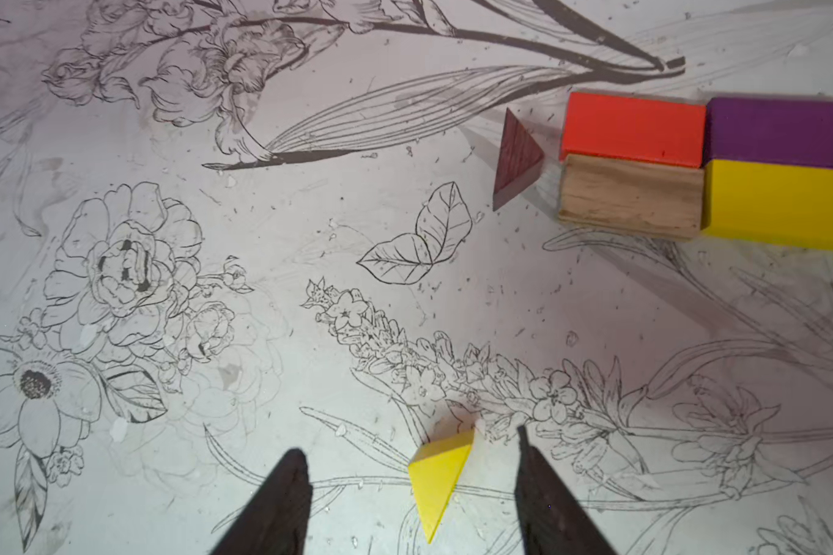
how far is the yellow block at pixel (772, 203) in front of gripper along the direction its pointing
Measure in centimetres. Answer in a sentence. Projected onto the approach axis, the distance from the fingertips to the yellow block at pixel (772, 203) comes to 10.5 cm.
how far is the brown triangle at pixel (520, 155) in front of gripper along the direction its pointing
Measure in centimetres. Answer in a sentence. Projected onto the approach axis, the distance from the fingertips to the brown triangle at pixel (520, 155) comes to 12.4 cm.
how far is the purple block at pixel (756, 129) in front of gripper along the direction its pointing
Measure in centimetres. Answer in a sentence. Projected onto the approach axis, the distance from the fingertips to the purple block at pixel (756, 129) comes to 12.6 cm.
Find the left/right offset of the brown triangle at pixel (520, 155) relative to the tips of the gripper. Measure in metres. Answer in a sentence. The side-to-side move that centers the gripper on the brown triangle at pixel (520, 155) is 0.049 m right.
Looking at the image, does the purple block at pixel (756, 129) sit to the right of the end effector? yep
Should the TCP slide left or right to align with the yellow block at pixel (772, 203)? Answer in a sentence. To reach the yellow block at pixel (772, 203), the hand has to go right.
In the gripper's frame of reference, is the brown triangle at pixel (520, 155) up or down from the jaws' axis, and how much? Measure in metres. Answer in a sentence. The gripper's vertical error to the brown triangle at pixel (520, 155), expressed in its own frame, is 0.035 m up.
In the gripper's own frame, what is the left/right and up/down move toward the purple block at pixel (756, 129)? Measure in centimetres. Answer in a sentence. The in-plane displacement from the gripper axis to the purple block at pixel (756, 129) amounts to 15.5 cm right and 4.6 cm up.
